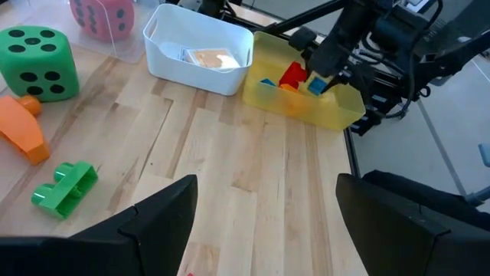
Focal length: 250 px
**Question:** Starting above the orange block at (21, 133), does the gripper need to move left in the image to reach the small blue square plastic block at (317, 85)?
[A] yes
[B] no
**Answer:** B

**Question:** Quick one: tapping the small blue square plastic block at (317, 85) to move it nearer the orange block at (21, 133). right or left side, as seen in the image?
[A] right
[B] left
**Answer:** A

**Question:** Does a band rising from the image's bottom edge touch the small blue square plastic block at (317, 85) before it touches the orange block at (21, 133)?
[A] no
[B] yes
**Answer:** A

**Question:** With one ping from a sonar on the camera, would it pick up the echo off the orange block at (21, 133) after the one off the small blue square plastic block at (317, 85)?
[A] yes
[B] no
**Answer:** B

